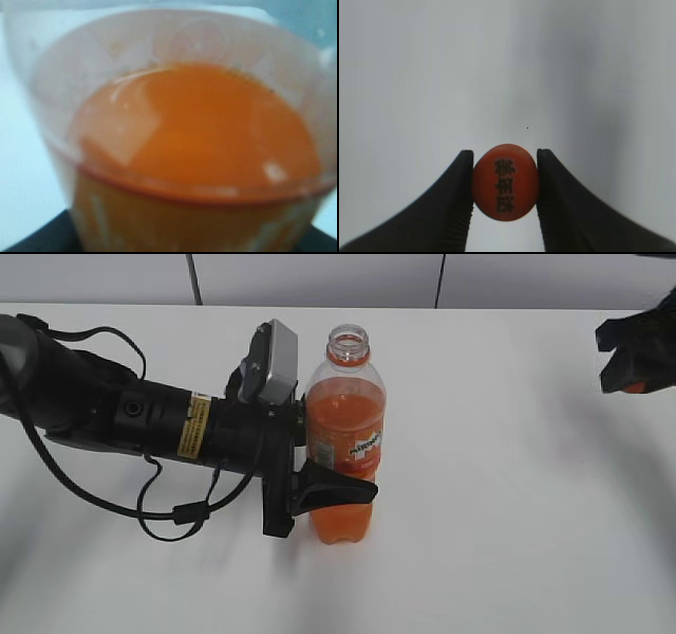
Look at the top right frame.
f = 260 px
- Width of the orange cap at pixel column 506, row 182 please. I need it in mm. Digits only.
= 26
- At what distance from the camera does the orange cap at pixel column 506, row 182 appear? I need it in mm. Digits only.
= 98
